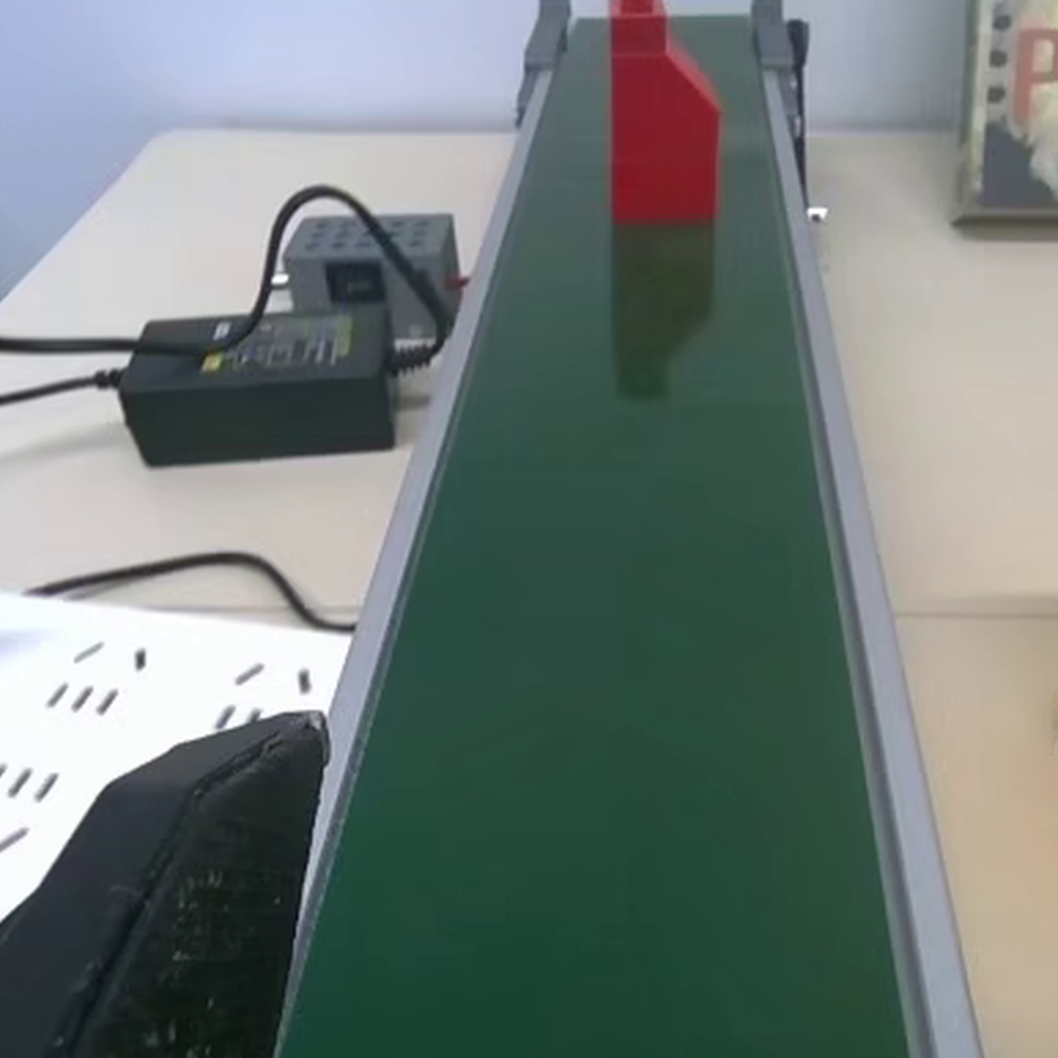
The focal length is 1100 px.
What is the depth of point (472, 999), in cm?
13.8
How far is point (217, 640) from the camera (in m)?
0.290
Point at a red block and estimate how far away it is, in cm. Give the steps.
Location: (661, 100)
Endpoints: (613, 104), (718, 102)
Size in pixels = √((718 − 613)² + (104 − 102)²) = 105 px
Actual size ≈ 3.1 cm
Distance = focal length × actual size ÷ size in pixels = 1100 × 3.1 ÷ 105 = 32.5 cm
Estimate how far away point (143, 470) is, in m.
0.388
